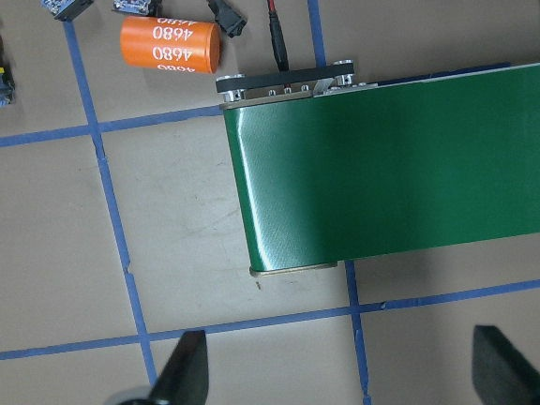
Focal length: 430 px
**Question:** Does aligning the hand with the plain orange cylinder involve moving right?
**Answer:** Nope.

**Question:** How far forward must the end effector still travel before its fingertips draw even with the plain orange cylinder? Round it.
**Answer:** 24 centimeters.

**Question:** Up or down, in the image from the gripper's camera, to point the fingers at the plain orange cylinder?
**Answer:** Up.

